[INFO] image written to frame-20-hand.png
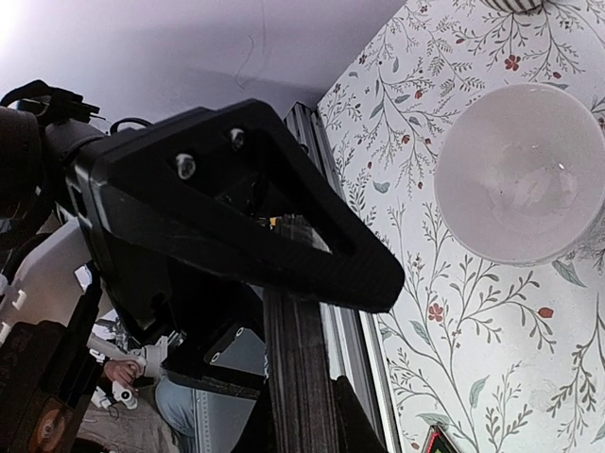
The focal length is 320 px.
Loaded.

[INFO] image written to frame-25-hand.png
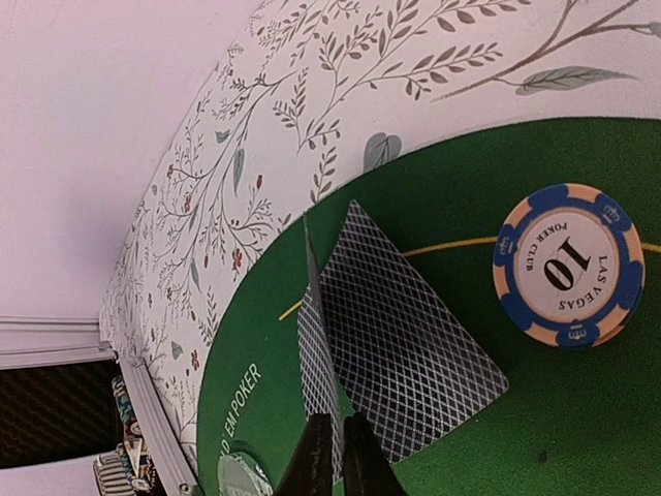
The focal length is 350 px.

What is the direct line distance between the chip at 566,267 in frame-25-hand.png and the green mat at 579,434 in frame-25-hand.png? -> approximately 0.052 meters
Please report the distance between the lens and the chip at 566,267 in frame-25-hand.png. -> approximately 0.072 meters
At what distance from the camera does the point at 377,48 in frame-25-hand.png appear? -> approximately 0.144 meters
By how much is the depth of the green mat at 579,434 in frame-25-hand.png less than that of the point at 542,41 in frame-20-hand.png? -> 0.126 meters
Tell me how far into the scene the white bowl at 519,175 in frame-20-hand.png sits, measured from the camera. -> approximately 0.194 meters
